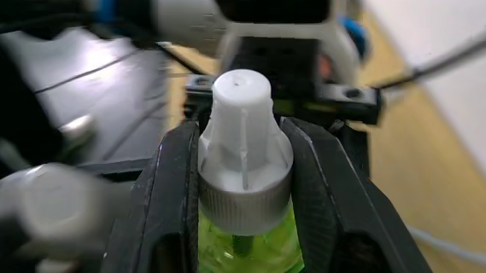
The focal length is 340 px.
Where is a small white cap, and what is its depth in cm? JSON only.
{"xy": [245, 153], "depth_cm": 8.1}
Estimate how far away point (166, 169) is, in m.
0.07
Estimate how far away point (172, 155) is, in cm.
7.8
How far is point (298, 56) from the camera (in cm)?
13.4
